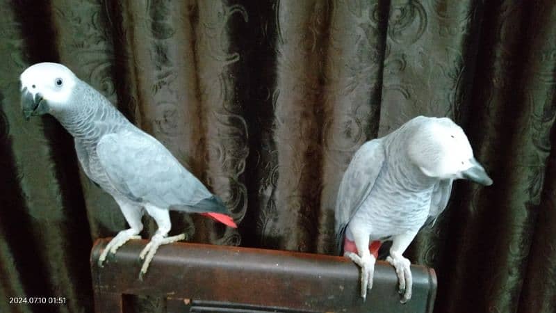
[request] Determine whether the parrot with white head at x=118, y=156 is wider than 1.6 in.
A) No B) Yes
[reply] B)
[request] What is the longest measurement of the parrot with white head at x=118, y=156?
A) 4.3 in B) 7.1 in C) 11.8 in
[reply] C)
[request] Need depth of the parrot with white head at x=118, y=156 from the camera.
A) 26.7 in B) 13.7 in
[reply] A)
